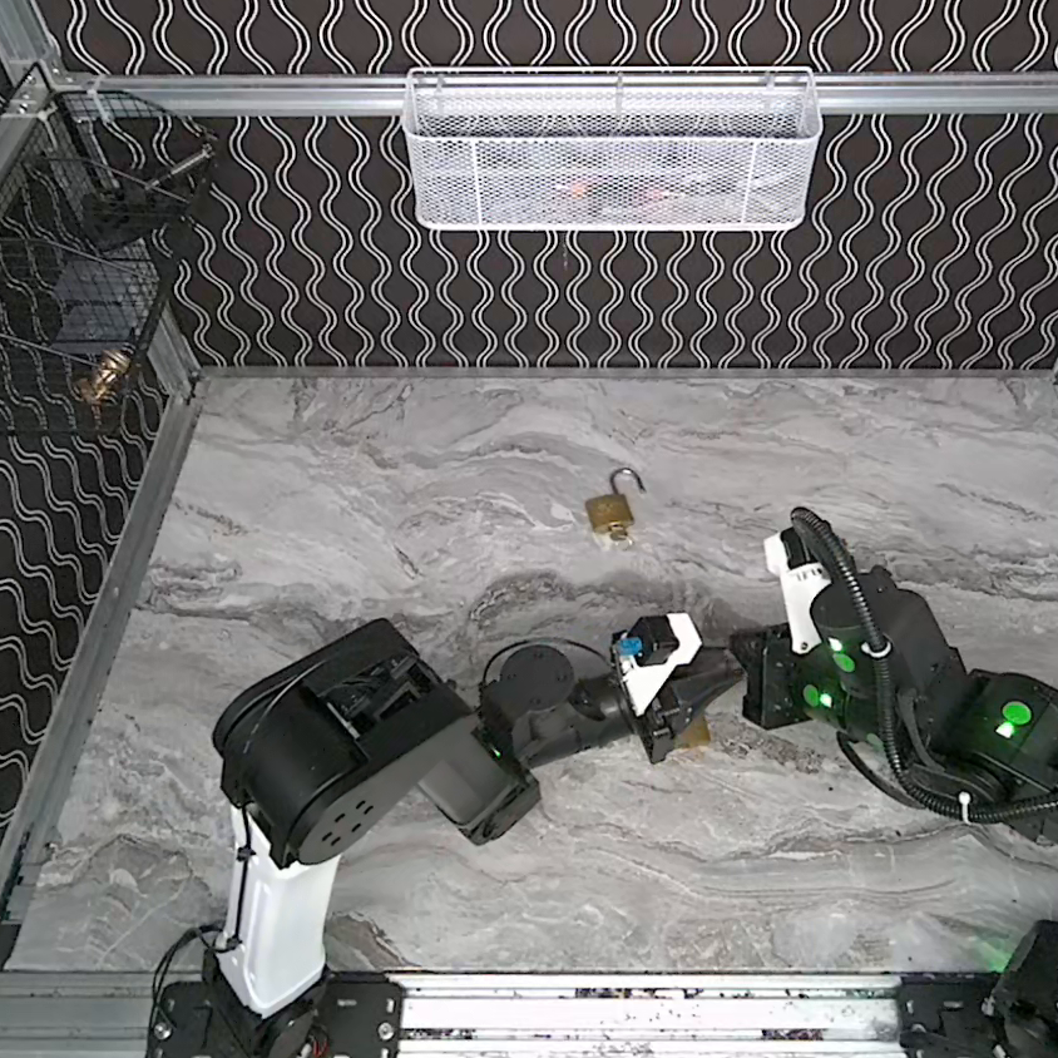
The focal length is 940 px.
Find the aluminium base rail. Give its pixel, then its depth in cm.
(470, 1047), 75.9 cm
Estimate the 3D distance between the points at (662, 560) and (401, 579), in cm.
29.1
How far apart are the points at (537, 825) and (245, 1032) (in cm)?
30.1
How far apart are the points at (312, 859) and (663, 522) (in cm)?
64.7
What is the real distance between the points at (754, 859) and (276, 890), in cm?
46.6
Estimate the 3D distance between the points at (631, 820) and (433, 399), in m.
0.593
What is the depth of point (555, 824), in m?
0.869
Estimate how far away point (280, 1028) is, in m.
0.652
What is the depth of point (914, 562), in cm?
105.1
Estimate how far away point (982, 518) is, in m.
1.088
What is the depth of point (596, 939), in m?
0.809
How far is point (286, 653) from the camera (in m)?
0.979
